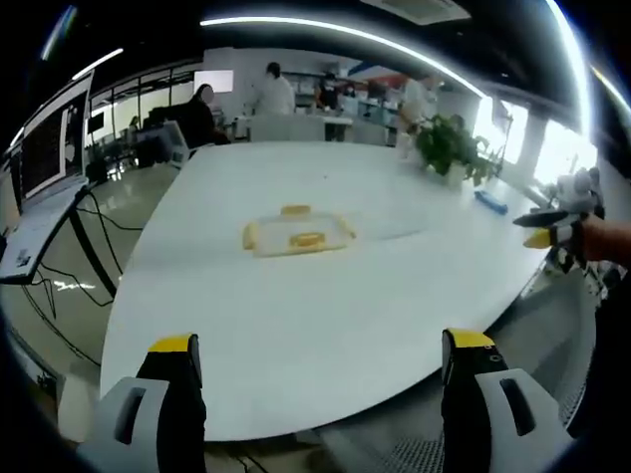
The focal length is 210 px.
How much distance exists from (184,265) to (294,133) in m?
1.047

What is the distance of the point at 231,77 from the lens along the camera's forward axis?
7.162 feet

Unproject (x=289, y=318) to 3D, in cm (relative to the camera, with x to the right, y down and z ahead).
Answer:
(-3.3, 10.3, 25.2)

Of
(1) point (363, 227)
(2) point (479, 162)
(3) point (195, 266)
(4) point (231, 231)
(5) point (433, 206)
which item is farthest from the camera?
(2) point (479, 162)

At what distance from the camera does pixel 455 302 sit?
281 mm

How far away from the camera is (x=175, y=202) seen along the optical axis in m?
0.468

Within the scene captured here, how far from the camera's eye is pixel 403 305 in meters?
0.278

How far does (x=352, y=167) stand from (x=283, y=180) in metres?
0.304

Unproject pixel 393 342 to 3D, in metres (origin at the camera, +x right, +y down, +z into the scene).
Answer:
(0.097, 0.133, 0.230)

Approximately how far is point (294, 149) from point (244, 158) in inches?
10.26

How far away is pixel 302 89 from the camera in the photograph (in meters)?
4.084

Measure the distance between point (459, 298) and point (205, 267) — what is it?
0.423m

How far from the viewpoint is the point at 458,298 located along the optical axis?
0.288m

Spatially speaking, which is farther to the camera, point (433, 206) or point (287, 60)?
point (287, 60)

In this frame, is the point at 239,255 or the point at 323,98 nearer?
the point at 239,255

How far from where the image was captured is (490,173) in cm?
66.9

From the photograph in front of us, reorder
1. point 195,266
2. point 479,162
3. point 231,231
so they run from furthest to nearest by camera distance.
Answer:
point 479,162
point 231,231
point 195,266

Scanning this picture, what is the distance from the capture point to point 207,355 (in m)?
0.193

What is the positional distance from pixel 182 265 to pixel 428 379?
395 mm

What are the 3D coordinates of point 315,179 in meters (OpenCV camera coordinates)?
(0.000, -0.173, 0.628)

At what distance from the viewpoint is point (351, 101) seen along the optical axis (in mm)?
3984

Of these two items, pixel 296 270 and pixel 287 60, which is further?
pixel 287 60

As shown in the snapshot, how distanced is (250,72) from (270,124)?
158.83 inches
